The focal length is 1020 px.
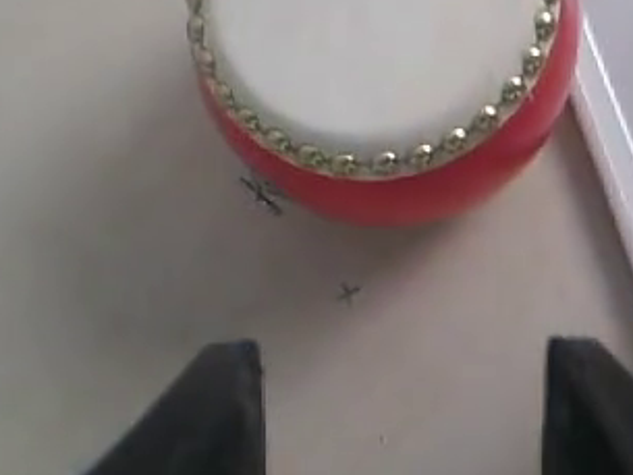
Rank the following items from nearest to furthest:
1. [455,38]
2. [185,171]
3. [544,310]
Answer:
[455,38], [544,310], [185,171]

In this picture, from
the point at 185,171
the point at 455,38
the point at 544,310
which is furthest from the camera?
the point at 185,171

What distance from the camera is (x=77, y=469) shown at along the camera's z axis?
0.43m

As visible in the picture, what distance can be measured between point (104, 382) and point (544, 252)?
185mm

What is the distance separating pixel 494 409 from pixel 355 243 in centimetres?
8.5

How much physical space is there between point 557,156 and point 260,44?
0.14 meters

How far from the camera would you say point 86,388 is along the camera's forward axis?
0.43 meters

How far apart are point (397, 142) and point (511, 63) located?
4.3cm

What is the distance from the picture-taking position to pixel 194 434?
95mm

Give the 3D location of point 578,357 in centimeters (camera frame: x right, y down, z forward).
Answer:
(2.8, 1.3, 11.0)

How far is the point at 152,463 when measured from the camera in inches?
3.57

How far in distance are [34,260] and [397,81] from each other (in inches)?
7.86

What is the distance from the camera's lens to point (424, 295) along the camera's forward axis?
1.343 feet

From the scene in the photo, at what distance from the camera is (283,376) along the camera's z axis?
0.42m

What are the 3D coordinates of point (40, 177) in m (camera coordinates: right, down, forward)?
(-0.117, -0.026, 0.448)

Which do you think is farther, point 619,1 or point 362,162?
point 619,1

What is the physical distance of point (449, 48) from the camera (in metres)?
0.31

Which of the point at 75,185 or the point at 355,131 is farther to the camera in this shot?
the point at 75,185

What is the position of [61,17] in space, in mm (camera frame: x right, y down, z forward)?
(-113, -98, 457)

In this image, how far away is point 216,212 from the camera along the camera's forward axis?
431 millimetres

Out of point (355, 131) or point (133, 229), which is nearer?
point (355, 131)

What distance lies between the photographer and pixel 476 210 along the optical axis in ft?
1.34
